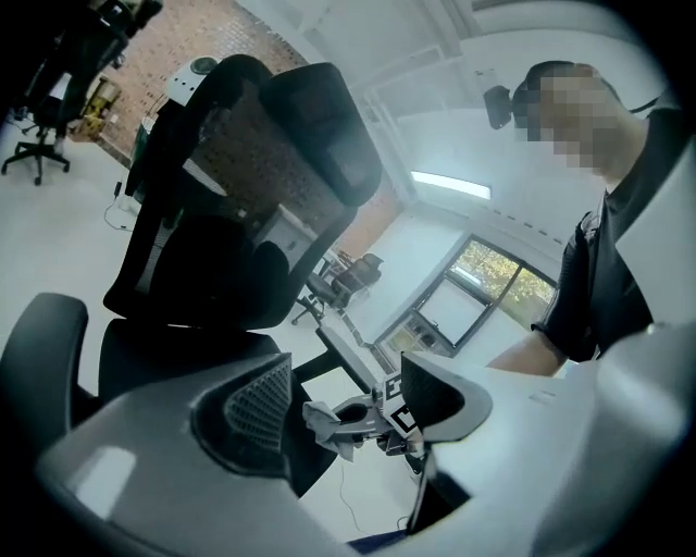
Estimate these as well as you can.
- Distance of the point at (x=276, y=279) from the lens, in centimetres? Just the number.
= 42.1
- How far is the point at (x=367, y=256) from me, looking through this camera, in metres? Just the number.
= 2.154
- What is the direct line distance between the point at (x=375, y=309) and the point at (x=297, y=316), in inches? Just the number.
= 50.2
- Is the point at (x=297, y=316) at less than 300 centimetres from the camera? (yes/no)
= yes
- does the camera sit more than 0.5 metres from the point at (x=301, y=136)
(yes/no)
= no
